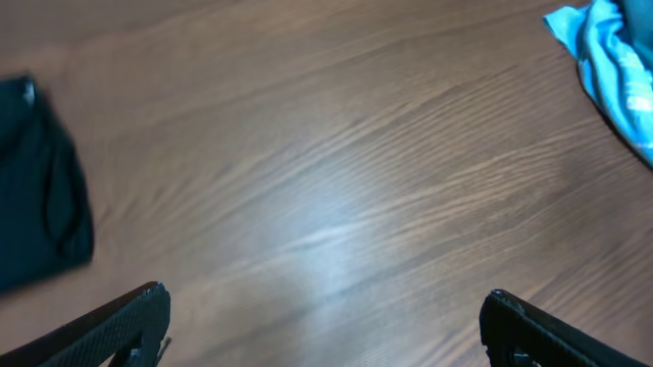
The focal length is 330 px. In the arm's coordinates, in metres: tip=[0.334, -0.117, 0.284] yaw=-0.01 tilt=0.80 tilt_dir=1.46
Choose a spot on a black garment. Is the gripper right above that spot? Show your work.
Black garment: at (46, 223)
Spot straight below the gripper: (300, 299)
Error right in the picture ≈ -0.258 m
Error up in the picture ≈ 0.068 m
Picture right, in the arm's axes = (cos(yaw), sin(yaw)) = (cos(-0.01), sin(-0.01)) = (1.000, -0.010)
Picture up, in the arm's axes = (-sin(yaw), cos(yaw)) = (0.010, 1.000)
Move = error right * picture right + error up * picture up = -0.258 * (1.000, -0.010) + 0.068 * (0.010, 1.000) = (-0.257, 0.071) m
Goal = tip + move = (0.334, -0.117) + (-0.257, 0.071) = (0.077, -0.046) m
Distance to move = sqrt((-0.257)^2 + 0.071^2) = 0.267 m
Lined up (within 0.02 m)? 0.267 >= 0.02, so no
